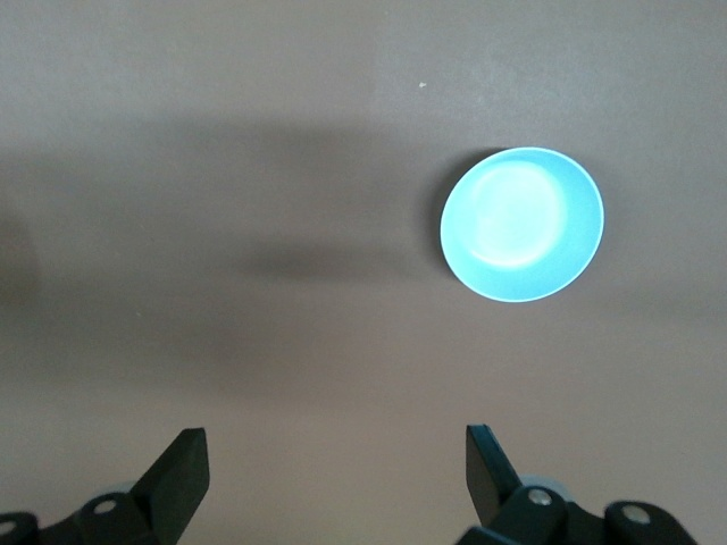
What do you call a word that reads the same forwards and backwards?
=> It's called a palindrome, like "level".
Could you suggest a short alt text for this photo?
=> A light blue bowl sits on a plain grey surface, with a gripper's two black fingers below.
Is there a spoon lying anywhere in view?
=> No, there's no spoon.
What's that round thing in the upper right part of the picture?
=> It's a bowl, seen from above.
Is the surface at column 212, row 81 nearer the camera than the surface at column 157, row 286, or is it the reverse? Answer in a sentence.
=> I'd say the surface at column 212, row 81.
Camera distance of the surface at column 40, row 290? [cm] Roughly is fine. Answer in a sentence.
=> Its depth is about 43 cm.
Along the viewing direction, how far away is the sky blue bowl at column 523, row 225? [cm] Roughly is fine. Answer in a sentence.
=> It's roughly 36 cm from the lens.
